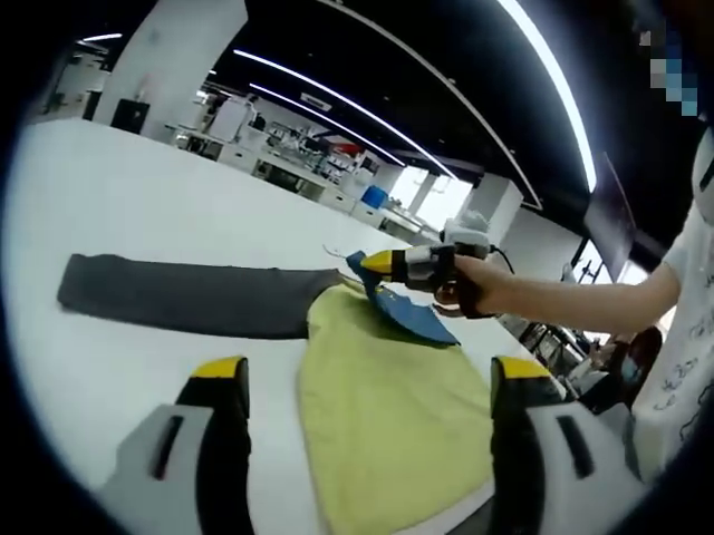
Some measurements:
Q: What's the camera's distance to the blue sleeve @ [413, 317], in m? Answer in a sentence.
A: The blue sleeve @ [413, 317] is at a depth of 0.464 m.
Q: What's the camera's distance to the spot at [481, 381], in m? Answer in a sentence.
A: The spot at [481, 381] is at a depth of 0.349 m.
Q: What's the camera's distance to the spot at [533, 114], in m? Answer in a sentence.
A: The spot at [533, 114] is at a depth of 1.950 m.
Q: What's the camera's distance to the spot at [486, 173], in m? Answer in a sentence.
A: The spot at [486, 173] is at a depth of 4.447 m.
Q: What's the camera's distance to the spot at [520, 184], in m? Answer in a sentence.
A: The spot at [520, 184] is at a depth of 3.962 m.
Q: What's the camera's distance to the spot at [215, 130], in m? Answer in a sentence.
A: The spot at [215, 130] is at a depth of 1.691 m.
